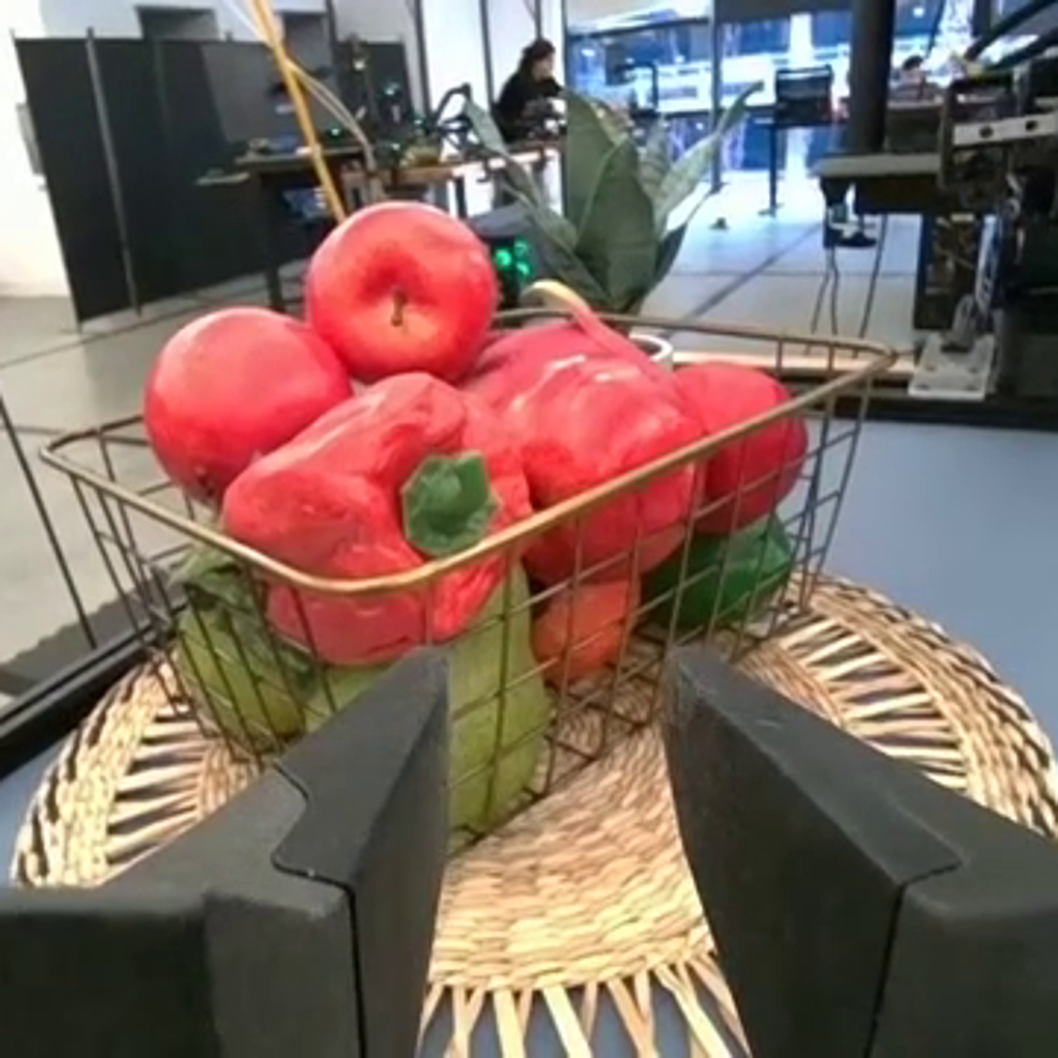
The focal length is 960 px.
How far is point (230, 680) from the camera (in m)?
0.340
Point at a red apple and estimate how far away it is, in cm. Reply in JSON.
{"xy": [401, 289], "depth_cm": 37.6}
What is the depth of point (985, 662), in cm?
38.5
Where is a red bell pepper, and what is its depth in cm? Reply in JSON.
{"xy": [374, 515], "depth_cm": 24.4}
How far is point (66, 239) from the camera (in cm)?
504.6
